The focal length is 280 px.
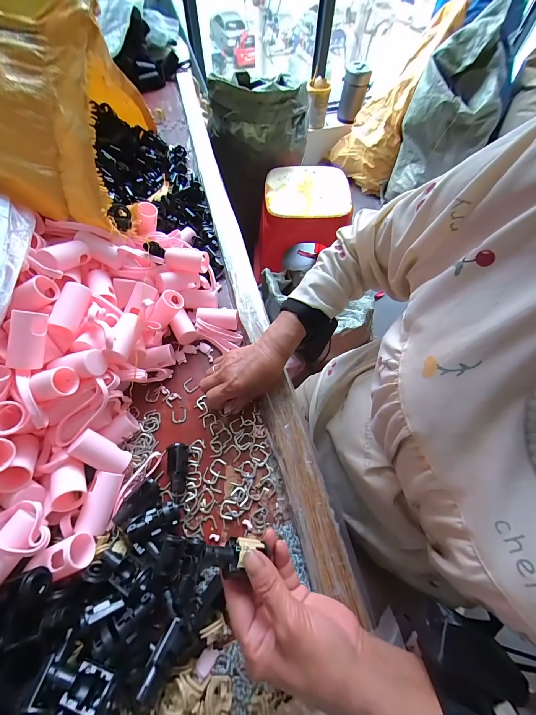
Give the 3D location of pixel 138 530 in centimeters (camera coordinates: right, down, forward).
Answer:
(-13.8, 18.1, 30.1)

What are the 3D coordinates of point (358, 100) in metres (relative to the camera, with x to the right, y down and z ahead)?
(0.451, -1.303, 1.380)

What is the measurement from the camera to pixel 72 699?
0.214 metres

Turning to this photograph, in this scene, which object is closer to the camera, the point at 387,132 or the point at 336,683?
the point at 336,683

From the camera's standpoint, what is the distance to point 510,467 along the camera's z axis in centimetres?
18.3

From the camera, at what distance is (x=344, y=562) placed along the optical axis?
0.989 ft

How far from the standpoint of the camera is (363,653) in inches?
7.84

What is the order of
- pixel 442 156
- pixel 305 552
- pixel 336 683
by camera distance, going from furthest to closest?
1. pixel 442 156
2. pixel 305 552
3. pixel 336 683

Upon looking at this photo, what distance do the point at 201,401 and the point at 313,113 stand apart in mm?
1731

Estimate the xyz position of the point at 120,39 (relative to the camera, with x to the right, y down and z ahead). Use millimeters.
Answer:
(-391, -841, 699)

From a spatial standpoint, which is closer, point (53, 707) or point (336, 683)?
point (336, 683)

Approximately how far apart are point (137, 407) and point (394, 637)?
0.385 meters

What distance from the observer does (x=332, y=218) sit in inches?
34.11

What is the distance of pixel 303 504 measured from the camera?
1.072 feet

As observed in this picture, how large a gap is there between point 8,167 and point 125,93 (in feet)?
1.195

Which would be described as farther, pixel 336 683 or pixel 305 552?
pixel 305 552

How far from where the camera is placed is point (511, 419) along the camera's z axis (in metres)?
0.180

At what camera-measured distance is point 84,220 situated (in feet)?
1.232

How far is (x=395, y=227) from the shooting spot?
28.2 centimetres

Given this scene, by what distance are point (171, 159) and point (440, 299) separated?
69.0cm

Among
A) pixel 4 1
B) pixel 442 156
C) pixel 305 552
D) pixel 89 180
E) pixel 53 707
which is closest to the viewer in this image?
pixel 53 707

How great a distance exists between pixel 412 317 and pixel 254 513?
0.273 metres

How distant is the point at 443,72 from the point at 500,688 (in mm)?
1605
